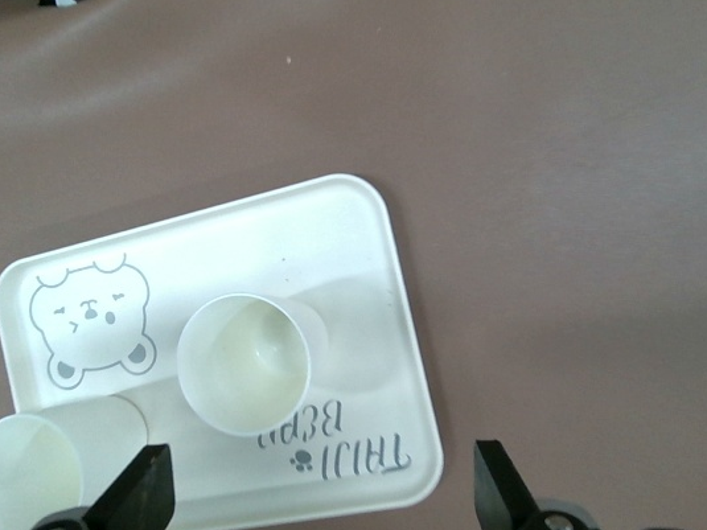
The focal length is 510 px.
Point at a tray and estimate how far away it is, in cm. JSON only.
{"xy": [94, 312], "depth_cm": 38.3}
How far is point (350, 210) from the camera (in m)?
0.344
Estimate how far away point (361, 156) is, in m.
0.346
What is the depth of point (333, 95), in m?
0.349
